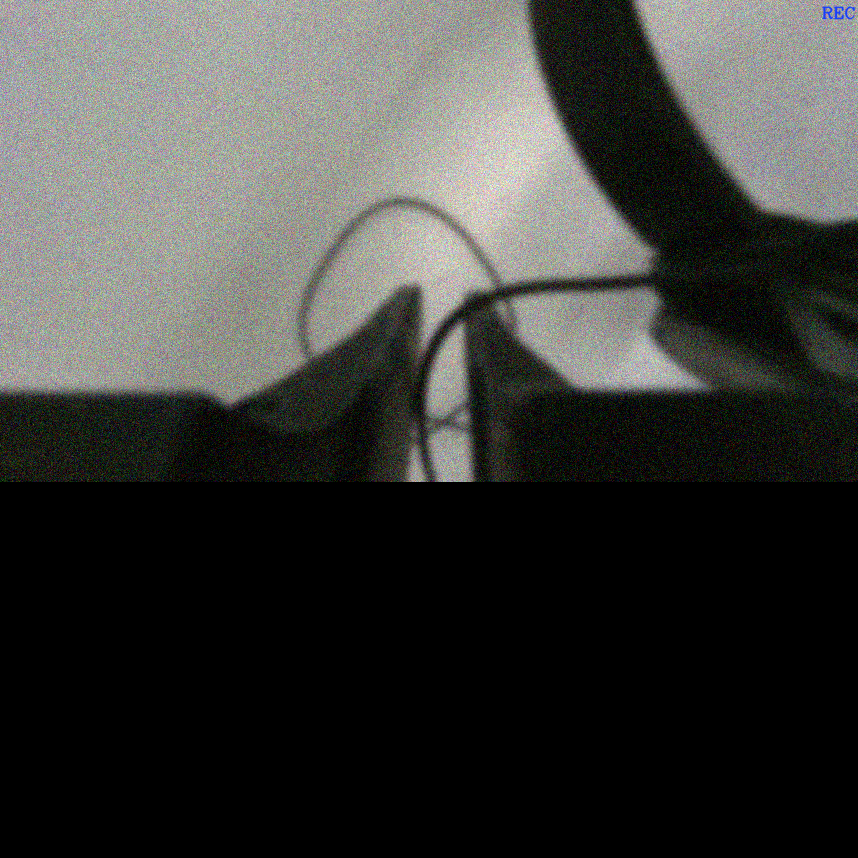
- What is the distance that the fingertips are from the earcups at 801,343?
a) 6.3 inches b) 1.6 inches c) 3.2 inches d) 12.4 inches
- c) 3.2 inches
